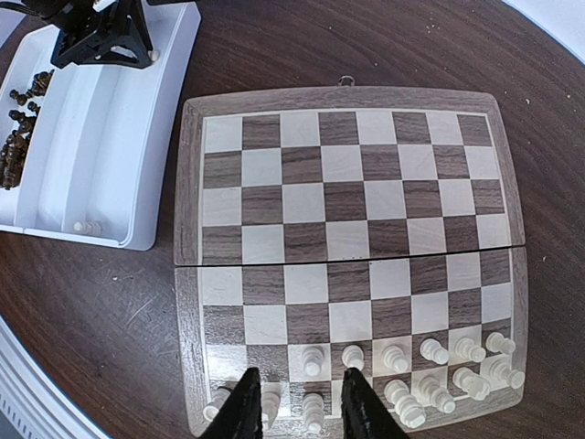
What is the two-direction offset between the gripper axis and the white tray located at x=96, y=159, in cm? To center the white tray located at x=96, y=159 on the tool axis, the gripper moves 20.4 cm left and 3.4 cm up.
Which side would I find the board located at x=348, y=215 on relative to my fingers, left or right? Relative to the end effector, the board located at x=348, y=215 falls on the right.
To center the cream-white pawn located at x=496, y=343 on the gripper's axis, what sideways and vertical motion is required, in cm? Aligning the claw with the cream-white pawn located at x=496, y=343 in gripper coordinates takes 15.4 cm right and 8.1 cm down.
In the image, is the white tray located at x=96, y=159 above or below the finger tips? In the image, the white tray located at x=96, y=159 is above the finger tips.
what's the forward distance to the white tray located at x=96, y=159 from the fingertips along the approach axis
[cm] In the gripper's forward direction, the gap from the tips to the white tray located at x=96, y=159 measures 20.2 cm.
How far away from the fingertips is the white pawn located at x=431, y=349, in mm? The Euclidean distance from the gripper fingertips to the white pawn located at x=431, y=349 is 147 mm.
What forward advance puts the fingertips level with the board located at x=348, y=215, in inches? For the fingertips to be even with the board located at x=348, y=215, the arm must advance 5.7 in.
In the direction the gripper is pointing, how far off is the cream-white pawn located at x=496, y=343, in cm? Along the tool axis, the cream-white pawn located at x=496, y=343 sits beyond the tool tip by 7.6 cm.
